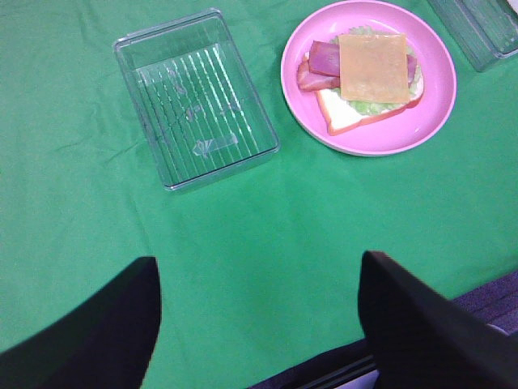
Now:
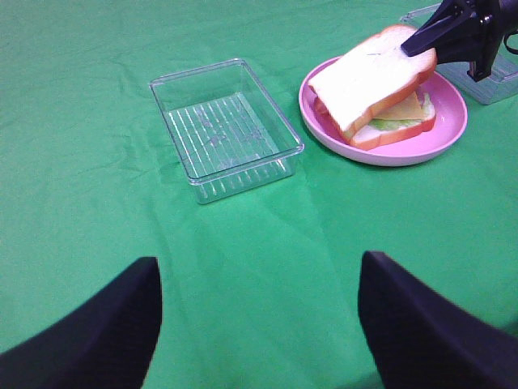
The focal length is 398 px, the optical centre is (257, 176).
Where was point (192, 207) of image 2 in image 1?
[169, 196]
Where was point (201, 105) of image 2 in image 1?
[173, 61]
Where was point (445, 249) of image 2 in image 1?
[400, 245]
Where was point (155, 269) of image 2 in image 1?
on the gripper
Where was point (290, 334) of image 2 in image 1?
[256, 324]
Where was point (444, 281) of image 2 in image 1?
hidden
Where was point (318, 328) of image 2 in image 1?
[280, 319]
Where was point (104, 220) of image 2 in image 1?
[86, 208]
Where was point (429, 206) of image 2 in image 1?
[395, 199]
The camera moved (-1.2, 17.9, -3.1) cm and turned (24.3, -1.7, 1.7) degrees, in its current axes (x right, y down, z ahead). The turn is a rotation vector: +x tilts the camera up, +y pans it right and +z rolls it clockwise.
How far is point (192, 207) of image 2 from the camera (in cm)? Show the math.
Match in image 1: (169, 196)
Lens distortion: small
Corrected for the turn = (169, 196) rotated by (-24.3, 1.7, -1.7) degrees = (175, 382)
Disparity in y = 382 - 207 = 175 px
Pixels from centre = 382 - 176 = 206 px
Depth = (focal length * move down - pixels from centre * move ahead) / disparity = (398 * 17.9 - 206 * (-3.1)) / 175 = (7124.2 - (-638.6)) / 175 = 7762.8 / 175 = 44.4 cm
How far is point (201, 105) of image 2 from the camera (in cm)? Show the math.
Match in image 1: (173, 61)
Lens distortion: small
Corrected for the turn = (173, 61) rotated by (-24.3, 1.7, -1.7) degrees = (187, 236)
Disparity in y = 236 - 105 = 131 px
Pixels from centre = 236 - 176 = 60 px
Depth = (focal length * move down - pixels from centre * move ahead) / disparity = (398 * 17.9 - 60 * (-3.1)) / 131 = (7124.2 - (-186)) / 131 = 7310.2 / 131 = 55.8 cm
